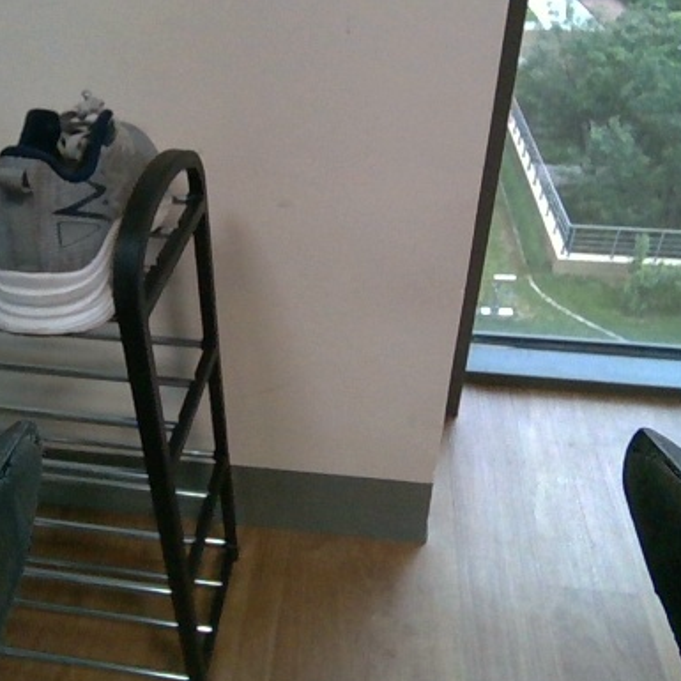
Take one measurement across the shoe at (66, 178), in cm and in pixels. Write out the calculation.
Actual span ≈ 17.1 cm
Edge pixels: (26, 334), (89, 94)
Span in pixels = √((89 - 26)² + (334 - 94)²) = 248 px
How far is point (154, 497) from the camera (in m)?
0.52
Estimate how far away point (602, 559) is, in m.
0.90
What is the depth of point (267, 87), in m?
0.57
